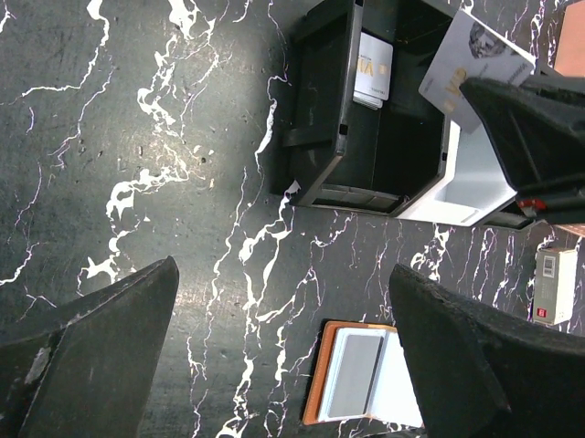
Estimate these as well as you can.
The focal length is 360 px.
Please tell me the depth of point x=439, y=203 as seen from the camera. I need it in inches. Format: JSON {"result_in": 13.9}
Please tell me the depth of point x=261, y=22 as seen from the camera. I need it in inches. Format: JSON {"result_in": 11.5}
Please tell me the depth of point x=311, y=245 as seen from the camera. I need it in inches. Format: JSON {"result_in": 13.3}
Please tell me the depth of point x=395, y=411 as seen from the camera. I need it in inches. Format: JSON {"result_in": 15.3}
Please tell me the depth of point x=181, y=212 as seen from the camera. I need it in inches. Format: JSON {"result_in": 10.8}
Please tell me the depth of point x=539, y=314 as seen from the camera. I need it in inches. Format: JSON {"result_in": 21.9}
